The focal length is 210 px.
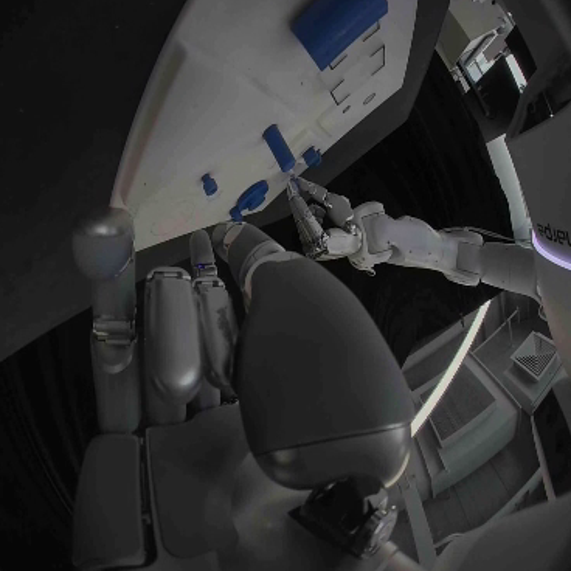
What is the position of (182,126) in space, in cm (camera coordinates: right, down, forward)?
(-6.2, -8.0, 10.5)

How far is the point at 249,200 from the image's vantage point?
0.322 m

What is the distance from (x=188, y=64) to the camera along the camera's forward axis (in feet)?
0.238

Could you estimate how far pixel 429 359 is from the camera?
7.860 feet

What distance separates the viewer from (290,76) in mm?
147

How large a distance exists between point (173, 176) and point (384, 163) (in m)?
1.403

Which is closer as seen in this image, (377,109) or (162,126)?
(162,126)

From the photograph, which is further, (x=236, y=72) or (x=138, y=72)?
(x=236, y=72)

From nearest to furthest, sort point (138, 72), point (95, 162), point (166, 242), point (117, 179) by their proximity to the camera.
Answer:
point (138, 72) < point (95, 162) < point (117, 179) < point (166, 242)

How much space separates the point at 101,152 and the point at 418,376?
308.5cm

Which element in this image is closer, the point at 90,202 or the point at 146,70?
the point at 146,70

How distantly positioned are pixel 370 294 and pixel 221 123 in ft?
4.311

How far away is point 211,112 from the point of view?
0.113 metres

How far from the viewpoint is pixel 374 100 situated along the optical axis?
0.931 feet

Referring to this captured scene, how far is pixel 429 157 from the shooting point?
1133 mm

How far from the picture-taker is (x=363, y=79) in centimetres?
18.0

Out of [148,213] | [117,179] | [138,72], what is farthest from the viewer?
[148,213]

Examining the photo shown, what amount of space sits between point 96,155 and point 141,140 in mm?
35

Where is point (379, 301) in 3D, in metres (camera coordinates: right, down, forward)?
(0.619, 0.086, 1.321)

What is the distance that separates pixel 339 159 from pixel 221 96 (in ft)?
1.644

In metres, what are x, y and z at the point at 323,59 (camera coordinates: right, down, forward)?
(0.029, -0.114, 0.104)

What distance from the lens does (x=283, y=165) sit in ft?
0.598

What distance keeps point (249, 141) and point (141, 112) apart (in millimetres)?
104
